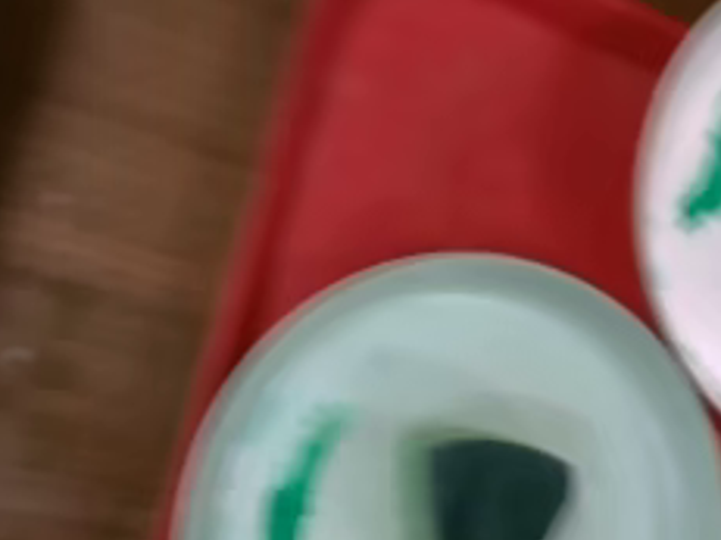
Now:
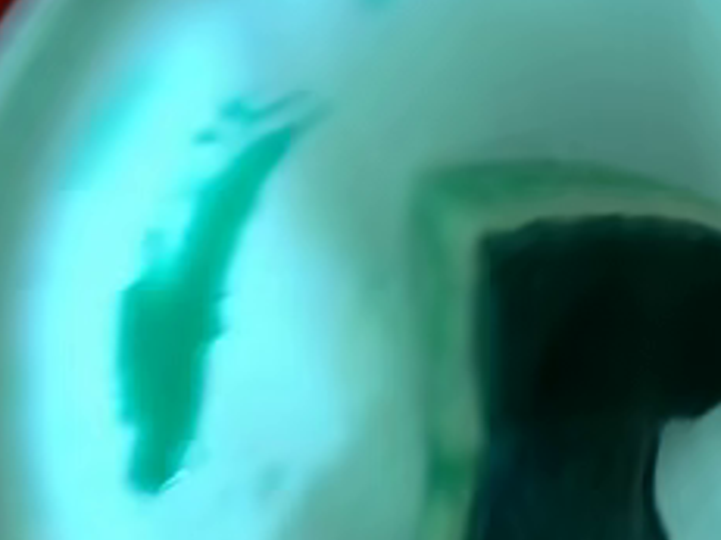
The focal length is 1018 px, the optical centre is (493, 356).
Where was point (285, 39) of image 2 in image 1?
[343, 380]
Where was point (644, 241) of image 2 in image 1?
[504, 453]
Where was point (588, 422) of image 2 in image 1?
out of view
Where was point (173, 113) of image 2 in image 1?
[295, 413]
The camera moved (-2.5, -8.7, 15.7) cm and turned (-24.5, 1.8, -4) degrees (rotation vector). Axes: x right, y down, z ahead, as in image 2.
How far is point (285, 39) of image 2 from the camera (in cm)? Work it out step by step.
In image 1: (343, 380)
Lens distortion: small
Corrected for the turn = (343, 380) rotated by (24.5, -1.8, 4) degrees = (310, -93)
Disparity in y = -93 − 39 = -132 px
Pixels from centre = -93 − 356 = -449 px
Depth = (focal length × move down − pixels from centre × move ahead) ÷ disparity = (1018 × (-8.7) − (-449) × 15.7) ÷ (-132) = (-8856.6 − (-7049.3)) ÷ (-132) = -1807.3 ÷ (-132) = 13.7 cm
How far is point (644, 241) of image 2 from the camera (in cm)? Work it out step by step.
In image 1: (504, 453)
Lens distortion: small
Corrected for the turn = (504, 453) rotated by (24.5, -1.8, 4) degrees = (480, 4)
Disparity in y = 4 − 241 = -237 px
Pixels from centre = 4 − 356 = -352 px
Depth = (focal length × move down − pixels from centre × move ahead) ÷ disparity = (1018 × (-8.7) − (-352) × 15.7) ÷ (-237) = (-8856.6 − (-5526.4)) ÷ (-237) = -3330.2 ÷ (-237) = 14.1 cm
